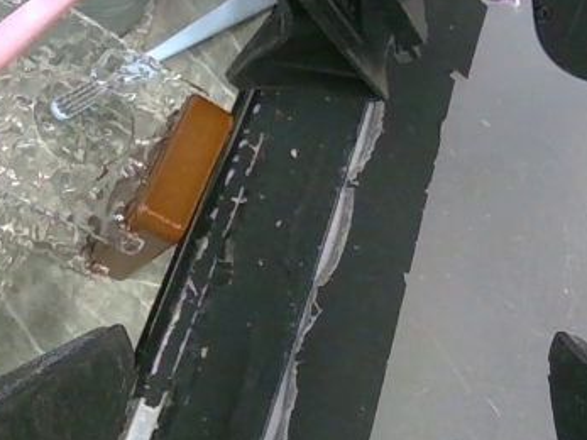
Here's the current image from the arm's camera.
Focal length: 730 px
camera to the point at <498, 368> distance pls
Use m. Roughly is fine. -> I'd estimate 0.42 m.
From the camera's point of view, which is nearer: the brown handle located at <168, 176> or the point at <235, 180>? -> The brown handle located at <168, 176> is the nearer one.
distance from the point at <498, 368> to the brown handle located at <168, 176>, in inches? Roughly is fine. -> I get 10 in.
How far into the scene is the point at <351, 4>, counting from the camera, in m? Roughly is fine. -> Its depth is about 0.28 m.
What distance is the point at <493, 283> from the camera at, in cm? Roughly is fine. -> Close to 44 cm.
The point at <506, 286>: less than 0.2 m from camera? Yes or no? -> No.
